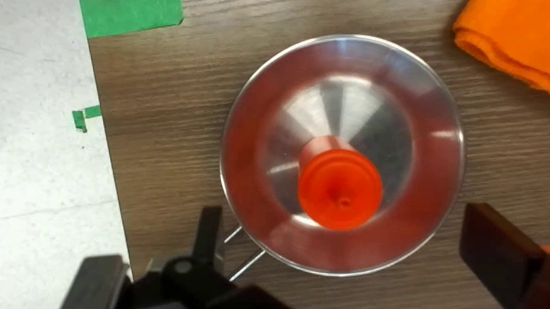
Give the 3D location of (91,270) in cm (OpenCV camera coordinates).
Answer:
(-4.6, 2.9, 10.8)

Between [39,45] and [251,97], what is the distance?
2.769ft

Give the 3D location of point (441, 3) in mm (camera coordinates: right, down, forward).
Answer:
(96, -87, 259)

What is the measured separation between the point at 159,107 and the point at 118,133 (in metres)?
0.030

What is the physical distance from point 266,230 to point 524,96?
17.3 centimetres

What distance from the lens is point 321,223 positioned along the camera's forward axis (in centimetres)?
19.1

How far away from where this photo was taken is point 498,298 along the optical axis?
0.139 meters

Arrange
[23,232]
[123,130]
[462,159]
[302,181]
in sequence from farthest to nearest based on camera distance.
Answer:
[23,232], [123,130], [462,159], [302,181]

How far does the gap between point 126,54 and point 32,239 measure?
0.886 meters

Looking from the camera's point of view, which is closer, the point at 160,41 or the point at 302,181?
the point at 302,181

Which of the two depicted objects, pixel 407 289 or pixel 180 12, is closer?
pixel 180 12

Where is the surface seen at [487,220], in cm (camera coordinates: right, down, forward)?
(7.0, 2.2, 14.6)

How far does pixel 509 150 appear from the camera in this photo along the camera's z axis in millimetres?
271

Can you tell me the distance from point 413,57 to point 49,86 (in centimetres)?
89.0

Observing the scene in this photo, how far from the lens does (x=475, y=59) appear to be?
0.865ft

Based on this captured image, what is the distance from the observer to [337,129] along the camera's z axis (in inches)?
10.53

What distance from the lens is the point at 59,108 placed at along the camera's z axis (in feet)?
3.076

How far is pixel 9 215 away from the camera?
3.187 ft

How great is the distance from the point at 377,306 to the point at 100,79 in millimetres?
228

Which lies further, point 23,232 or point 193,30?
point 23,232

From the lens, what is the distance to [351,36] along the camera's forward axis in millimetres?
240

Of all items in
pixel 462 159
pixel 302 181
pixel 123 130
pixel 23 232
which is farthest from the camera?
pixel 23 232

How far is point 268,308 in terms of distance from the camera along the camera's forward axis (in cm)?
9.0
